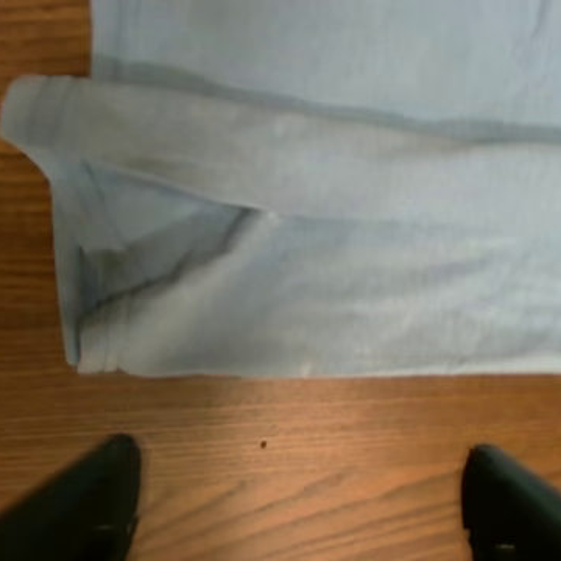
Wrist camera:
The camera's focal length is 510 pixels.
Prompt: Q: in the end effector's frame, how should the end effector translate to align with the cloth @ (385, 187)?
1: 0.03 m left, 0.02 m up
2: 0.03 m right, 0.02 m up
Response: 2: 0.03 m right, 0.02 m up

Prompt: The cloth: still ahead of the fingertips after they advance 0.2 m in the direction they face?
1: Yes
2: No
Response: 2: No

